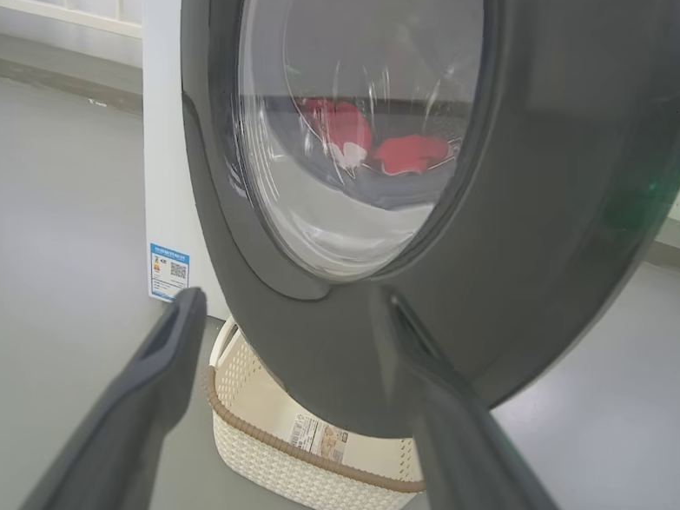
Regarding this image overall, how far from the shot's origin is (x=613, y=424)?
796 mm

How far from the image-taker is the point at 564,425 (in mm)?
767

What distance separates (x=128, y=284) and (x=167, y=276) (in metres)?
0.120

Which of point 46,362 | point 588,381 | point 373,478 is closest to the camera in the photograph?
point 373,478

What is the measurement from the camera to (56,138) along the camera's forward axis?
3.670ft

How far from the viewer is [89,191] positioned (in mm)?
959

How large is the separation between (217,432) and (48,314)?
1.317 ft

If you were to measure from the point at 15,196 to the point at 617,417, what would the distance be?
1.301 meters

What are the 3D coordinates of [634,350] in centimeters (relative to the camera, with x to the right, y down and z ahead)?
(61.6, 20.1, 97.4)

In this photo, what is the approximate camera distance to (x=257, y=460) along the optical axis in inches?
18.82

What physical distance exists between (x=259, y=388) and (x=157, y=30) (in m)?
0.507

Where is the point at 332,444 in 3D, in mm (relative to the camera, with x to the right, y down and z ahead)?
(-13, 262, 604)

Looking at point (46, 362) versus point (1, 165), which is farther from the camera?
point (1, 165)

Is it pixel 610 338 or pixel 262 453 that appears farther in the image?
pixel 610 338

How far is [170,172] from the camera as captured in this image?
1.871 feet

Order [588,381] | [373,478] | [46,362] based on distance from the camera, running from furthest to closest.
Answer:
[588,381]
[46,362]
[373,478]

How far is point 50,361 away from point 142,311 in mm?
161

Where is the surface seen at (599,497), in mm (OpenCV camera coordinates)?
(377, 354, 674)

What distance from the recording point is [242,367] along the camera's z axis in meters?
0.612

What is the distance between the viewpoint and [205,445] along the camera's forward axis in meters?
0.564

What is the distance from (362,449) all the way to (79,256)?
0.631m

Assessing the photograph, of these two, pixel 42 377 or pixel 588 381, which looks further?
pixel 588 381

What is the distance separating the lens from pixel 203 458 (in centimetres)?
55.2
